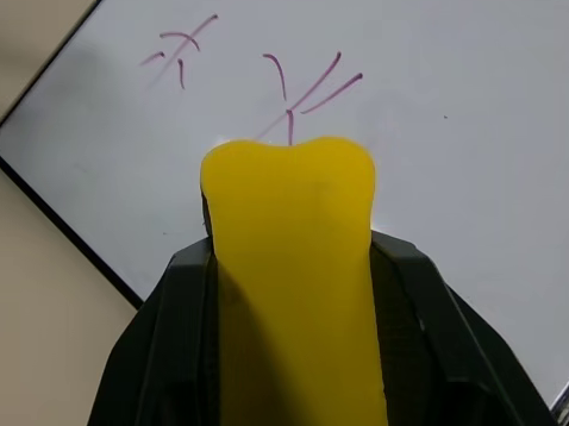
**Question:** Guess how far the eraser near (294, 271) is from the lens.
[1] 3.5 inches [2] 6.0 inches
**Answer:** 1

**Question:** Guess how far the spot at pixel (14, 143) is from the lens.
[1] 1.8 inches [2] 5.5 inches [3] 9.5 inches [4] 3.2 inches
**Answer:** 3

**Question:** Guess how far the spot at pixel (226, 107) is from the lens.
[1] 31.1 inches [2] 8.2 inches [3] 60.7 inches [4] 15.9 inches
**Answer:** 2

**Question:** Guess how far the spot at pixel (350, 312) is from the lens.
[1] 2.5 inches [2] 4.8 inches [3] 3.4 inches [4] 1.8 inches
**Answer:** 3

